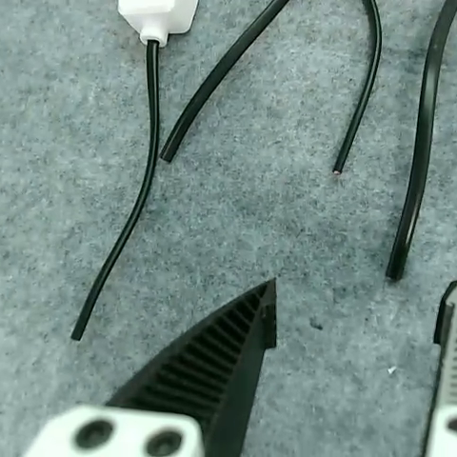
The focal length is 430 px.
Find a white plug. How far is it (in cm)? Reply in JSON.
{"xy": [155, 19], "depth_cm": 18.0}
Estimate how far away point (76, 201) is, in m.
0.179
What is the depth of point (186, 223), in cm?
16.8
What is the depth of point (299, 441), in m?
0.144
